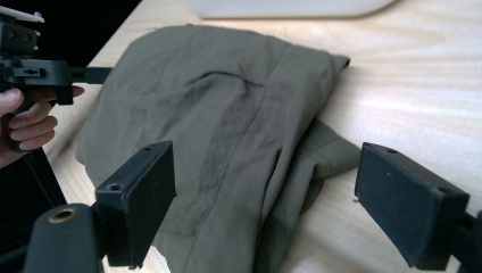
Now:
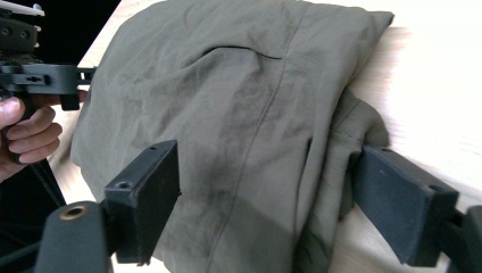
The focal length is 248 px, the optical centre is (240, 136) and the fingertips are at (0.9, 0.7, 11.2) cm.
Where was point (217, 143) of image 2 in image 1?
[208, 148]
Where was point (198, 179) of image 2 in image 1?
[190, 175]
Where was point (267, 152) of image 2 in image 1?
[246, 158]
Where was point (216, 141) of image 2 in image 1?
[207, 146]
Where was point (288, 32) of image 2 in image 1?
[269, 66]
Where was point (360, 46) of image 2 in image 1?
[321, 83]
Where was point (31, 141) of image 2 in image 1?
[30, 130]
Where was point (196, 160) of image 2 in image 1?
[190, 161]
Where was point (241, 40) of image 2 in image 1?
[233, 69]
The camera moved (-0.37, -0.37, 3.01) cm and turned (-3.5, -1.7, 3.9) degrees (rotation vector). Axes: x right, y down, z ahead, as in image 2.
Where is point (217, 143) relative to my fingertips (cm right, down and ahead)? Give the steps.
In image 1: (208, 148)
Lens distortion: small
Without the rotation = (208, 148) rotated by (3.5, 1.7, -3.9) degrees = (216, 135)
Disparity in y = 135 - 143 = -8 px, too small to triangulate
Estimated depth ≈ 11.3 cm
Right of the camera = (x - centre x) * depth / focal length = (217 - 240) * 11.3 / 248 = -1.0 cm
Down from the camera = (y - centre y) * depth / focal length = (143 - 136) * 11.3 / 248 = 0.3 cm
From the fingertips = (right, down, depth) - fingertips = (-1.0, 0.3, 11.3) - (0.9, 0.7, 11.2) = (-1.9, -0.4, 0.1) cm
Would closing now pinch that exact spot? yes
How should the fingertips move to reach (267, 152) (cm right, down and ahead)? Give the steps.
In image 1: (246, 158)
Lens distortion: small
Without the rotation = (246, 158) rotated by (3.5, 1.7, -3.9) degrees = (254, 142)
Disparity in x = 254 - 267 = -13 px
Pixels from centre = 254 - 240 = 14 px
Depth = (focal length * move right - pixels from centre * move ahead) / disparity = (248 * (-0.37) - 14 * 3.01) / (-13) = (-91.76 - 42.14) / (-13) = -133.9 / (-13) = 10.3 cm
Right of the camera = (x - centre x) * depth / focal length = (267 - 240) * 10.3 / 248 = 1.1 cm
Down from the camera = (y - centre y) * depth / focal length = (152 - 136) * 10.3 / 248 = 0.7 cm
From the fingertips = (right, down, depth) - fingertips = (1.1, 0.7, 10.3) - (0.9, 0.7, 11.2) = (0.2, 0.0, -0.9) cm
Would closing now pinch that exact spot? yes
